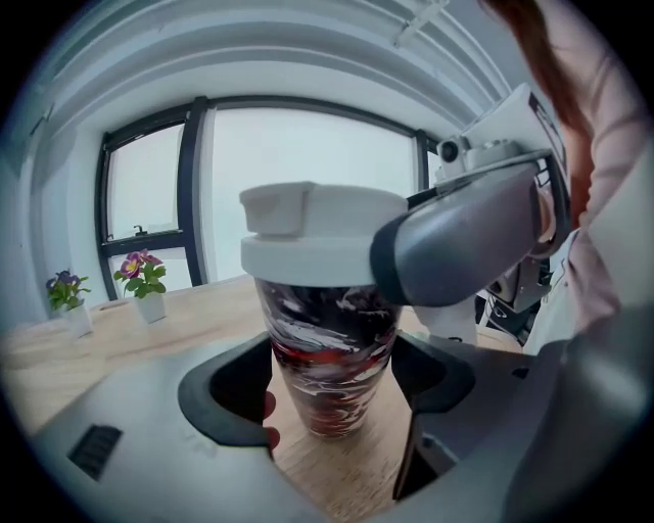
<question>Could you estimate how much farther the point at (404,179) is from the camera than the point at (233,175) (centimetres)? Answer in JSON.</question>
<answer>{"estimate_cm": 33.6}</answer>
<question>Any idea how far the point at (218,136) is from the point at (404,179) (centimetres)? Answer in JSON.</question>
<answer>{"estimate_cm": 138.6}</answer>
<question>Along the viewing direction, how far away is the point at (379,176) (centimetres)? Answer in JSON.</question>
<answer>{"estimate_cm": 105.0}</answer>
